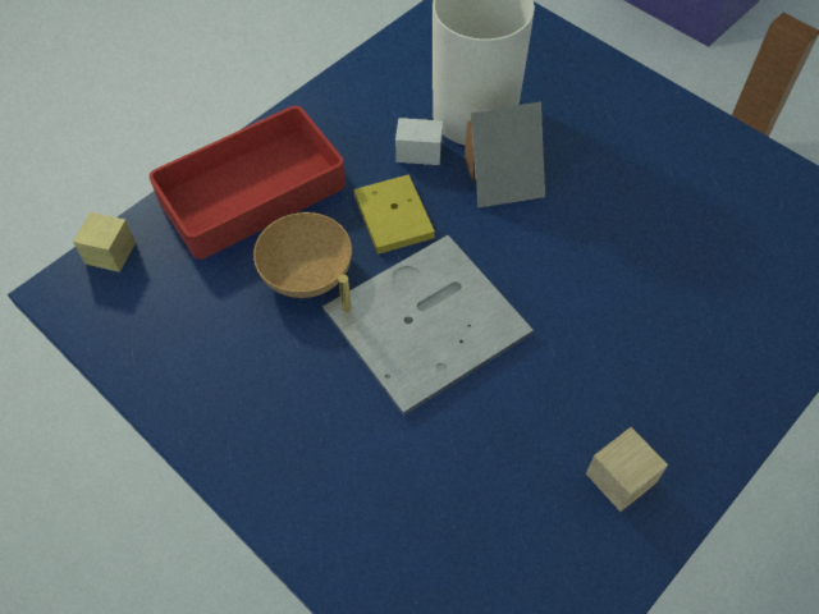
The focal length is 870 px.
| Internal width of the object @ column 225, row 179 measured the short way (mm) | 125 mm |
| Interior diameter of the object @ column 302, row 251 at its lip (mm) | 122 mm |
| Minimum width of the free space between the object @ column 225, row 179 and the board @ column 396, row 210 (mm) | 21 mm |
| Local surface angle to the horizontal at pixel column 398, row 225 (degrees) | 0 deg |
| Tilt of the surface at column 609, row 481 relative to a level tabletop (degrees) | 89 deg |
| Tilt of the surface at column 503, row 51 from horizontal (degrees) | 89 deg |
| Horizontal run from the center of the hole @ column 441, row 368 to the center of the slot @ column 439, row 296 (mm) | 104 mm |
